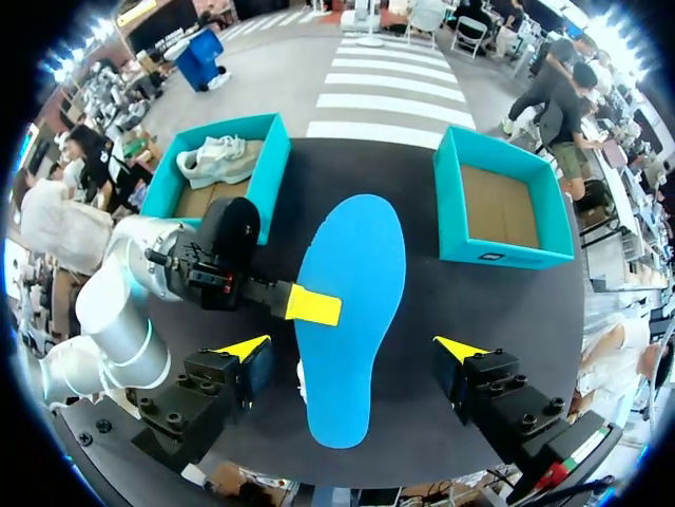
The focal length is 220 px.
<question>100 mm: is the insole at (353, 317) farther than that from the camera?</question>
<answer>Yes.</answer>
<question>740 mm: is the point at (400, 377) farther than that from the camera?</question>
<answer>No.</answer>
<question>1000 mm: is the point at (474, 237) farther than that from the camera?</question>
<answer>No.</answer>
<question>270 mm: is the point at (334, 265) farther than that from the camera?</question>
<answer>No.</answer>
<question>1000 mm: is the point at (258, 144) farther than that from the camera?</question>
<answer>No.</answer>
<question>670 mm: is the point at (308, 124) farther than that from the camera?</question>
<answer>Yes.</answer>
